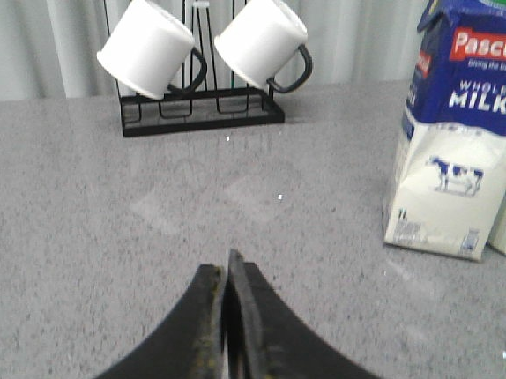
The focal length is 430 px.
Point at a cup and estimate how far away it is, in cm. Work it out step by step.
Pixel: (148, 46)
Endpoints: (116, 28), (199, 83)
Size in pixels = sqrt((199 - 116)**2 + (83 - 28)**2) = 100 px
True size ~ 12.1 cm
Depth = focal length * true size / size in pixels = 430 * 12.1 / 100 = 52.0 cm
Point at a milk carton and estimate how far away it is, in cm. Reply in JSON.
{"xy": [448, 184], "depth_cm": 32.1}
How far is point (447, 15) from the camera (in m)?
0.28
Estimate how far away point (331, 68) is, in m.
0.76
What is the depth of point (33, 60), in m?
0.69
